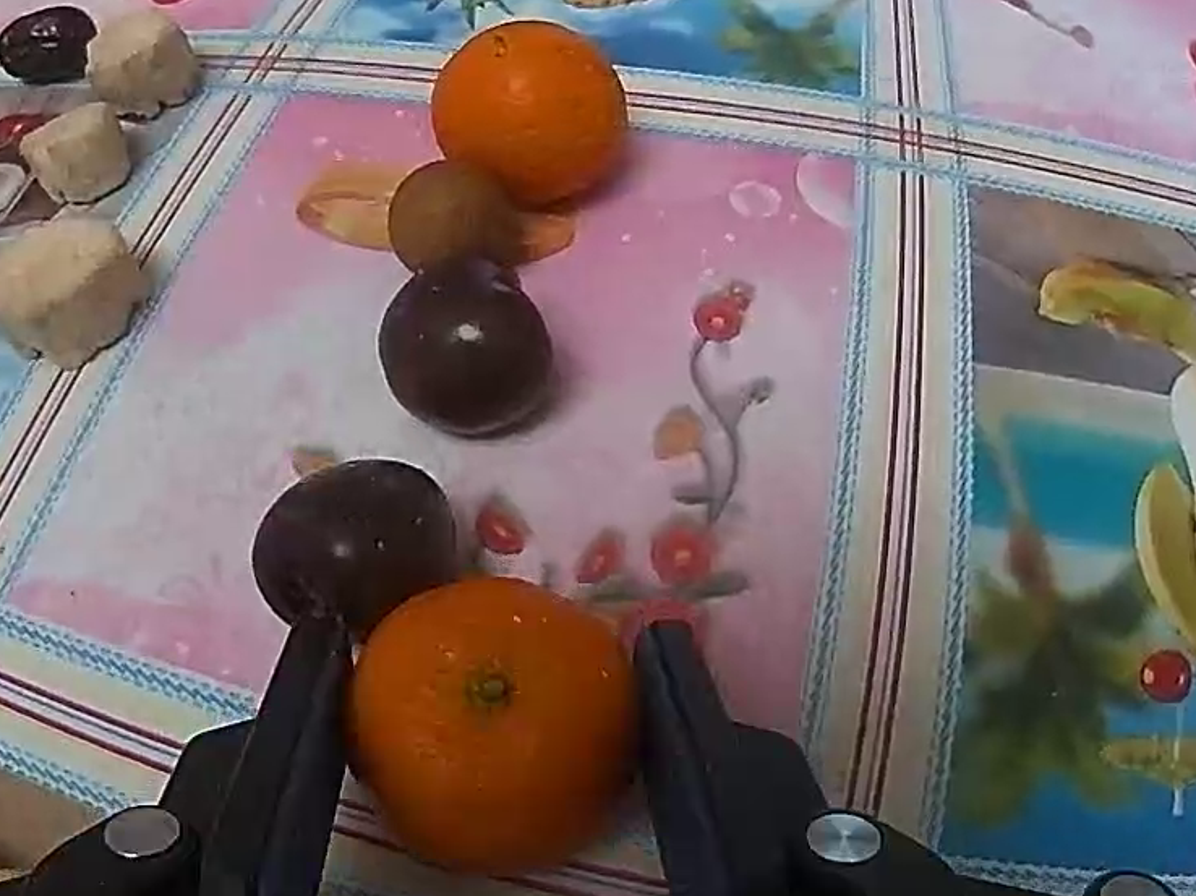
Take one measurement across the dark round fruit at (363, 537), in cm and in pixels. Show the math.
Actual span ≈ 2.8 cm
Edge pixels: (264, 601), (440, 488)
Apparent span = √((440 − 264)² + (601 − 488)²) = 209 px
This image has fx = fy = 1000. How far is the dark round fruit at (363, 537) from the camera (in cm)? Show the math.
Distance from the camera = focal length × actual span / apparent span = 1000 × 2.8 / 209 = 13.4 cm
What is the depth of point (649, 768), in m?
0.105
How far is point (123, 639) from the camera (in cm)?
14.1
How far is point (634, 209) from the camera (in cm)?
18.1
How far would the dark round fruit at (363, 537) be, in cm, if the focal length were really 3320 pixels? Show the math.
Distance from the camera = focal length × actual span / apparent span = 3320 × 2.8 / 209 = 44.5 cm
